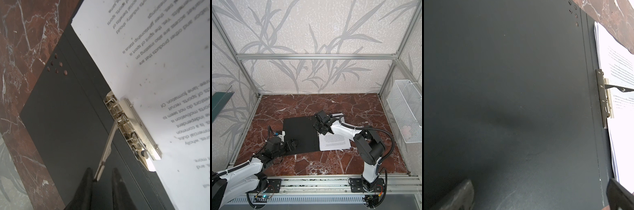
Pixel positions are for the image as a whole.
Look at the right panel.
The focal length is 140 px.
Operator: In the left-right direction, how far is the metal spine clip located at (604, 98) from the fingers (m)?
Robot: 0.117 m to the right
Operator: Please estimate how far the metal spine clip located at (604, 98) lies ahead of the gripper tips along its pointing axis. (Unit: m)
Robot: About 0.158 m
